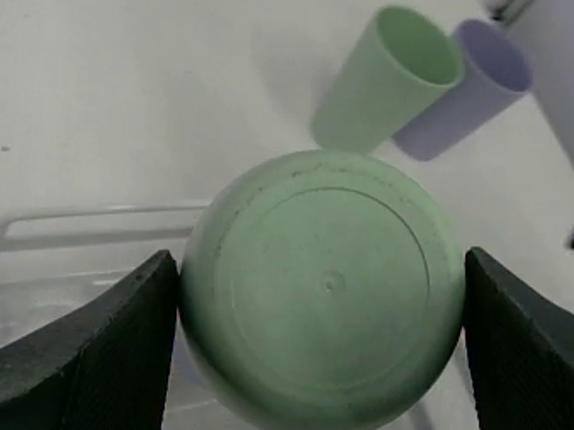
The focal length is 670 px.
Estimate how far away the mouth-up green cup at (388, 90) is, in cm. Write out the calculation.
True span ≈ 7.3 cm
Endpoints: (345, 64), (422, 111)
Span in pixels = √((422 - 345)² + (111 - 64)²) = 90 px
Distance from the camera = focal length · true span / span in pixels = 670 · 7.3 / 90 = 54.3 cm
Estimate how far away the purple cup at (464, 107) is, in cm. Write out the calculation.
True span ≈ 13.1 cm
Endpoints: (436, 157), (506, 36)
Span in pixels = √((506 - 436)² + (157 - 36)²) = 140 px
Distance from the camera = focal length · true span / span in pixels = 670 · 13.1 / 140 = 62.7 cm
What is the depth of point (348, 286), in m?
0.126
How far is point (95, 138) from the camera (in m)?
0.487
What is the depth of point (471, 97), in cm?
58.0
